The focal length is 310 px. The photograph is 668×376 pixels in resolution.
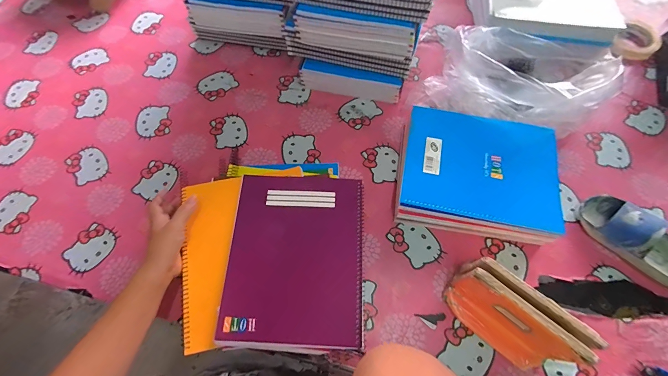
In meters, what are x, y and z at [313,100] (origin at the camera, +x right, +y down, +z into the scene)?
(-0.045, -0.189, 0.660)

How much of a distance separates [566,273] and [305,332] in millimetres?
433

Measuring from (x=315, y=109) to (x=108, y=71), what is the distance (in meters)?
0.49

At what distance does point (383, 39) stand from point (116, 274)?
0.60 m

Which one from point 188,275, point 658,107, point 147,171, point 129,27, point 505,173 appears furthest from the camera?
point 129,27

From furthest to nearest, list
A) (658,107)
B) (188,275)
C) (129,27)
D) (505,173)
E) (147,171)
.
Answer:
(129,27)
(658,107)
(147,171)
(505,173)
(188,275)

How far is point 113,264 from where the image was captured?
1.686ft

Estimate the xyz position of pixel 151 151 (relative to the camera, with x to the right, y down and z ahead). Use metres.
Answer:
(-0.365, -0.074, 0.606)

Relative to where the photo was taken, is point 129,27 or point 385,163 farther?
point 129,27

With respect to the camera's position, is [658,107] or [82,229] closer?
[82,229]

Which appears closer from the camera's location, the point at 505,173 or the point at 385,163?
the point at 505,173

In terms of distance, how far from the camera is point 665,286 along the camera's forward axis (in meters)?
0.49

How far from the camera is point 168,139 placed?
2.035 feet

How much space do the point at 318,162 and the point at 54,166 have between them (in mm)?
516

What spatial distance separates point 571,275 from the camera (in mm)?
504

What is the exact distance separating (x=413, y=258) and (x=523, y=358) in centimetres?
20.0

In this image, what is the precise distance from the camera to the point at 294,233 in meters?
0.48

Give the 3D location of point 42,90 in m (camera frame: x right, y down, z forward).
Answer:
(-0.653, -0.218, 0.673)

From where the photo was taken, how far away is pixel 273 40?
698 mm

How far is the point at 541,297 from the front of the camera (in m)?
0.39

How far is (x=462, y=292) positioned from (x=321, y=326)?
22.1cm

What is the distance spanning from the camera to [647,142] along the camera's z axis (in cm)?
61.7

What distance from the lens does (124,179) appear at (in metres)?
0.58
